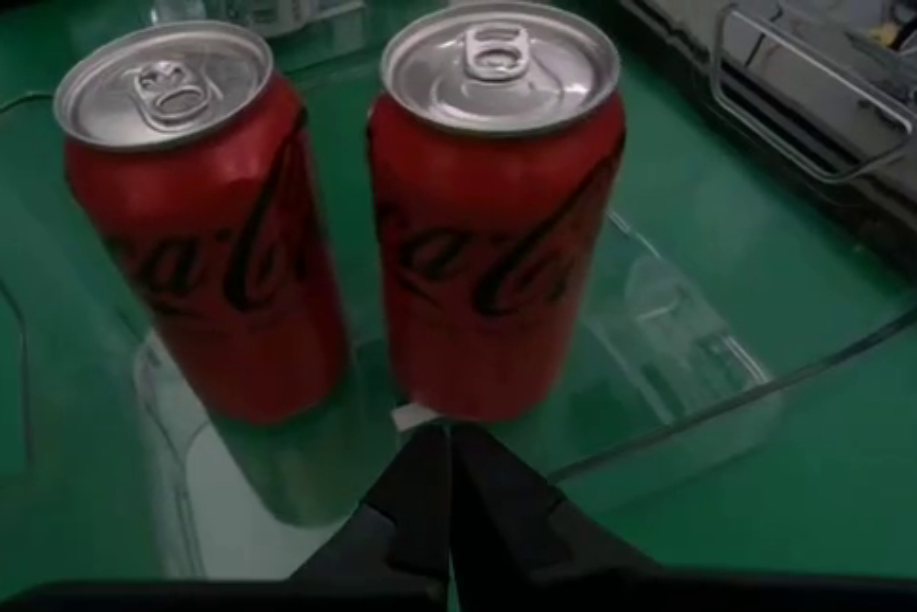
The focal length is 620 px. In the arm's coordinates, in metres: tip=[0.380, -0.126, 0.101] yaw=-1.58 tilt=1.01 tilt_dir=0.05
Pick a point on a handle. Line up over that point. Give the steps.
Handle: pixel (902, 114)
Spot straight below the gripper: (437, 608)
Offset right in the image ≈ 0.234 m
Offset up in the image ≈ 0.215 m
Image right, in the arm's axes = (cos(yaw), sin(yaw)) = (cos(-1.58), sin(-1.58)) = (-0.009, -1.000)
Image up, in the arm's axes = (-sin(yaw), cos(yaw)) = (1.000, -0.009)
Move = offset right × image right + offset up × image up = 0.234 × (-0.009, -1.000) + 0.215 × (1.000, -0.009) = (0.213, -0.236) m
Goal = tip + move = (0.380, -0.126) + (0.213, -0.236) = (0.593, -0.362) m
Distance to move = √(0.213² + (-0.236)²) = 0.318 m
Lined up to begin with (within 0.02 m)? 0.318 ≥ 0.02, so no
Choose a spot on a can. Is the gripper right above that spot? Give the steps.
Can: pixel (499, 124)
Spot straight below the gripper: (437, 608)
Offset right in the image ≈ 0.018 m
Offset up in the image ≈ 0.065 m
Image right, in the arm's axes = (cos(yaw), sin(yaw)) = (cos(-1.58), sin(-1.58)) = (-0.009, -1.000)
Image up, in the arm's axes = (-sin(yaw), cos(yaw)) = (1.000, -0.009)
Move = offset right × image right + offset up × image up = 0.018 × (-0.009, -1.000) + 0.065 × (1.000, -0.009) = (0.065, -0.019) m
Goal = tip + move = (0.380, -0.126) + (0.065, -0.019) = (0.445, -0.145) m
Distance to move = √(0.065² + (-0.019)²) = 0.068 m
Lined up (within 0.02 m)? 0.068 ≥ 0.02, so no
